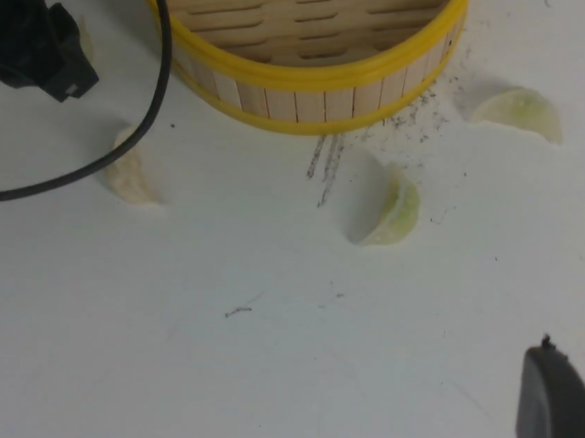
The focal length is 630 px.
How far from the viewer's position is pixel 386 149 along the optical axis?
43.0 centimetres

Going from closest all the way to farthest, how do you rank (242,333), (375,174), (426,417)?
(426,417) → (242,333) → (375,174)

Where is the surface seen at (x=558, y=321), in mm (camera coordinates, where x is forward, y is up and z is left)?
(377, -63, -162)

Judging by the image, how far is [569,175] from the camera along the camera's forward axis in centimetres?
41.4

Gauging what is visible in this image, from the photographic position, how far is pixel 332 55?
16.78 inches

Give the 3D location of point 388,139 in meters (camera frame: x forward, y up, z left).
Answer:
(0.433, 0.055, -0.066)

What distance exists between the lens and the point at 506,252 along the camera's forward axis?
39.6 centimetres

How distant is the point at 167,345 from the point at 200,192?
0.103m

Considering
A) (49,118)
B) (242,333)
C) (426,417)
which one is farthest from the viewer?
(49,118)

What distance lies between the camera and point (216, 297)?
0.397 meters

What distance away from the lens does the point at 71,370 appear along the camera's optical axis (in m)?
0.386

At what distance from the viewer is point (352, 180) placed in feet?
1.385

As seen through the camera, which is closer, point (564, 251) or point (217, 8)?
point (564, 251)

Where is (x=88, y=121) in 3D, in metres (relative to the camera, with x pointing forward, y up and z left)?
(0.451, 0.067, 0.141)

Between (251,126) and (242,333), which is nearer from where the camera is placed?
(242,333)

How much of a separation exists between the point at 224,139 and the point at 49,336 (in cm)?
16.8

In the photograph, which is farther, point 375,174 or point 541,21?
point 541,21

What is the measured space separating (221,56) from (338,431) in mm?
232

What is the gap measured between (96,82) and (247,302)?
0.174 m

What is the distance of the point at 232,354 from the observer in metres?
0.383

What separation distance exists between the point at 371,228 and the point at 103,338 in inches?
7.07

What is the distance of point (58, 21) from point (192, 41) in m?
0.074

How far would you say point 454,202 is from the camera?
412 millimetres
